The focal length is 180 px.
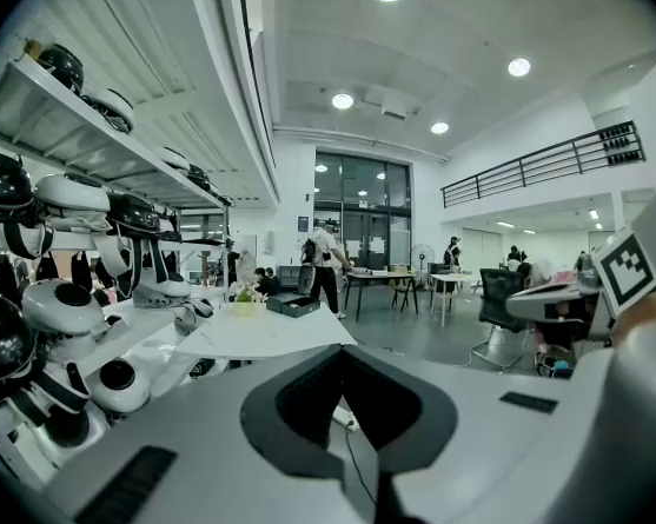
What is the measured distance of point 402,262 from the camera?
19.405 ft

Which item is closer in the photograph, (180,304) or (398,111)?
(180,304)

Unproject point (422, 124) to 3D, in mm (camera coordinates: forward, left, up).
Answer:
(4382, -2982, 4450)

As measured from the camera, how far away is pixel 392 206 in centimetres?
571.5

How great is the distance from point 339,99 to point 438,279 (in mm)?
4746

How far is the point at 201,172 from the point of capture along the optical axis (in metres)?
1.24

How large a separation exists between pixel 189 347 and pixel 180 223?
1754mm

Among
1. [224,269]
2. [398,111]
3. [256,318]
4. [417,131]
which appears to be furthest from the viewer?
[417,131]

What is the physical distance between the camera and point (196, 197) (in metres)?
1.27

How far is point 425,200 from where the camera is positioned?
18.248 ft

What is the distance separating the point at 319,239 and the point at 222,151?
82.89 inches

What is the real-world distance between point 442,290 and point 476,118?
18.024ft

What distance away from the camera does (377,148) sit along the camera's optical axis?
5.23m

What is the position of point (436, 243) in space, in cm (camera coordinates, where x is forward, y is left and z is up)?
(563.3, -382.0, 65.2)

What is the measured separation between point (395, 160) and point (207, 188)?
6.20 metres

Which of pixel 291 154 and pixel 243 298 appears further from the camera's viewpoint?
pixel 291 154

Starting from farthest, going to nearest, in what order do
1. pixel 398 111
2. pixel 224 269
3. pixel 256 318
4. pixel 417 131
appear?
pixel 417 131 > pixel 398 111 > pixel 224 269 > pixel 256 318

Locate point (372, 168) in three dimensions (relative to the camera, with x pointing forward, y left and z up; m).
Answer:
(5.678, -1.546, 3.278)

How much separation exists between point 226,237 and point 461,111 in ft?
21.90

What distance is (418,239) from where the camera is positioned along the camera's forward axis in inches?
218.50

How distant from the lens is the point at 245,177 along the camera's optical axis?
3.09m

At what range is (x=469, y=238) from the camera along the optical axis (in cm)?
580.5

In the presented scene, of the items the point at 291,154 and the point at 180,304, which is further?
the point at 291,154
